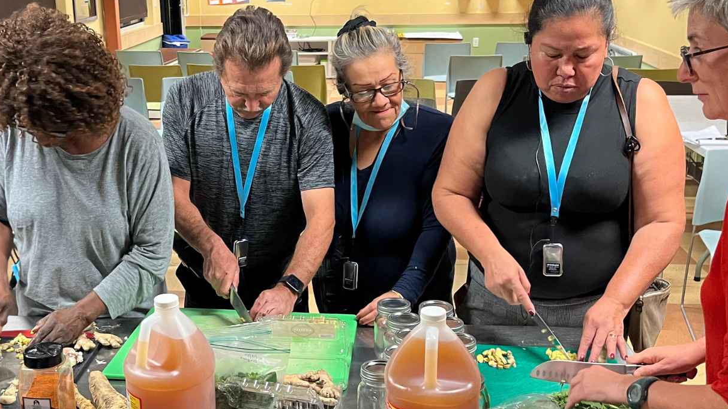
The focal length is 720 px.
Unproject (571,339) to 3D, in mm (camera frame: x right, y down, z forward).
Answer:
(462, 303, 1693)

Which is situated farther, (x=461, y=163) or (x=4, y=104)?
(x=461, y=163)

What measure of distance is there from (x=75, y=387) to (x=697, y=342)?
1.12 m

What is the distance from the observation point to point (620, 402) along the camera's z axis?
1193 millimetres

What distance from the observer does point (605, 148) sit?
5.72 feet

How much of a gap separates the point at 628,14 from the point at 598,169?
21.8 feet

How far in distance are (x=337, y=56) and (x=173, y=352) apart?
3.54 ft

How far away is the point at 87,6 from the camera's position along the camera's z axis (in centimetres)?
734

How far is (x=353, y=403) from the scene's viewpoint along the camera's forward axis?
4.60 ft

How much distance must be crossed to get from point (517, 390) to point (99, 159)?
103 centimetres

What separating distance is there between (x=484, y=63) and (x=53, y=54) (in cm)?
492

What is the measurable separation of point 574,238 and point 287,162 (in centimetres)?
78

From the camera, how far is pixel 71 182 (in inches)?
62.8

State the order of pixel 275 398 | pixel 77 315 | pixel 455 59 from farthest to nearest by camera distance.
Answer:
1. pixel 455 59
2. pixel 77 315
3. pixel 275 398

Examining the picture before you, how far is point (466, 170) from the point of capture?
183cm

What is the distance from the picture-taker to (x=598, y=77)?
1772 millimetres

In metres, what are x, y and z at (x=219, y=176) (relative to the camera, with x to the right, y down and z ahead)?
(-0.42, -0.08, 2.04)

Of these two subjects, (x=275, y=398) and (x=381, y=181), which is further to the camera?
(x=381, y=181)

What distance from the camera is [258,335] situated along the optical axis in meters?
1.56

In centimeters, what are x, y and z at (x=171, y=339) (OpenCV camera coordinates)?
(-30, 21, 110)

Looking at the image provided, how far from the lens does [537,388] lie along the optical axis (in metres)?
1.47

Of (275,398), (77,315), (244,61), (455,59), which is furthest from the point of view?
(455,59)

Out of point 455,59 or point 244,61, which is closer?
point 244,61
